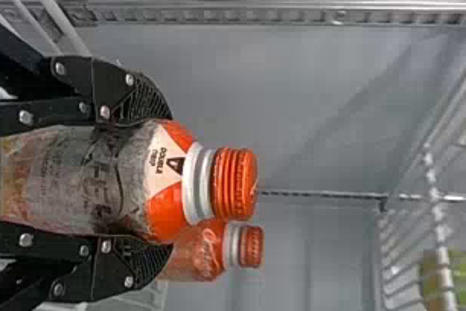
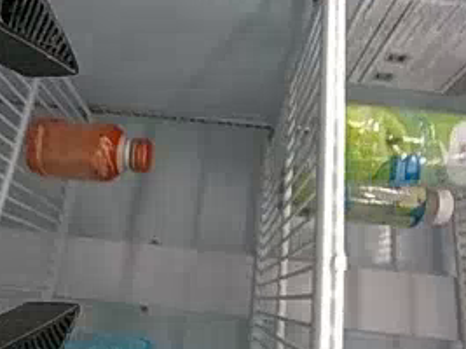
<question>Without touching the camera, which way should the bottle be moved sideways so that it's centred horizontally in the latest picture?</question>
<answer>Right</answer>
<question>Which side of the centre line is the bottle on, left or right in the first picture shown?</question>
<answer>Left</answer>
